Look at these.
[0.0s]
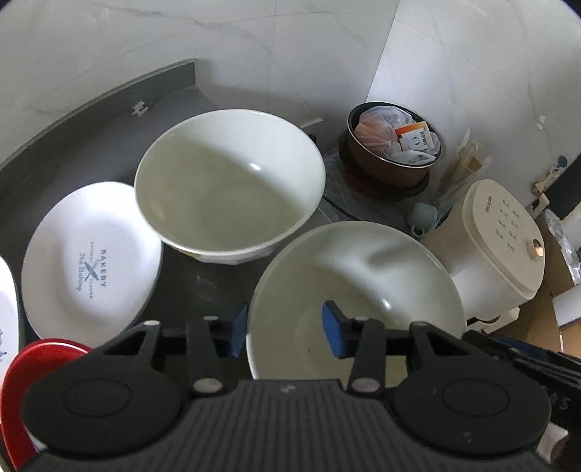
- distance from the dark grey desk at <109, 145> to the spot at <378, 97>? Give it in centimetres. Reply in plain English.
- Roughly 75.3 cm in a straight line.
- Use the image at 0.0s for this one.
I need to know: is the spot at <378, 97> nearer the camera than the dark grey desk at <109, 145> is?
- no
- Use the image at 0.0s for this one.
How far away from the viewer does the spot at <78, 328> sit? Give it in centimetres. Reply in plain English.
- Estimated at 18.6 cm.
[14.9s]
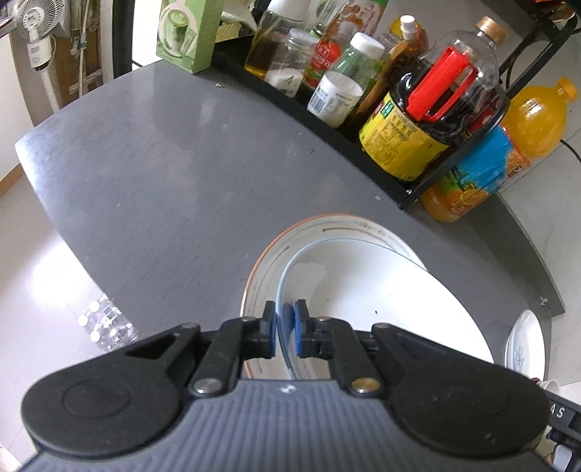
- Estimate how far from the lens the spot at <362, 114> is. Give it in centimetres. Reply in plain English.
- That's 32.7 cm.
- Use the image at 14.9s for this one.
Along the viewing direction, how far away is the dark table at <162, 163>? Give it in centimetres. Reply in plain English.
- Estimated at 25.2 cm.
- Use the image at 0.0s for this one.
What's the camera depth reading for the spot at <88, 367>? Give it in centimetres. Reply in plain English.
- Roughly 5.5 cm from the viewpoint.
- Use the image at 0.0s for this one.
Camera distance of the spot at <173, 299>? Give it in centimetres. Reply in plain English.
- 22.1 cm.
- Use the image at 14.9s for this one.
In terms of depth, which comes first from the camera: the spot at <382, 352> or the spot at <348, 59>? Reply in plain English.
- The spot at <382, 352> is nearer the lens.
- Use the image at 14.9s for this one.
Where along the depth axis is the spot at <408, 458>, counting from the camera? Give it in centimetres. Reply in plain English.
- Somewhere near 3.4 cm.
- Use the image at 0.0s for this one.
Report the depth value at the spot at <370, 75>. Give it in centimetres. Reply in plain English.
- 66.2 cm or so.
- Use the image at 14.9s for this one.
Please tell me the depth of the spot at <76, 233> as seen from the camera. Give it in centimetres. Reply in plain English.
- The camera is 19.4 cm from the spot at <76, 233>.
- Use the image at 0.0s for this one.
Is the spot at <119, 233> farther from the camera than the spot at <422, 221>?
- no
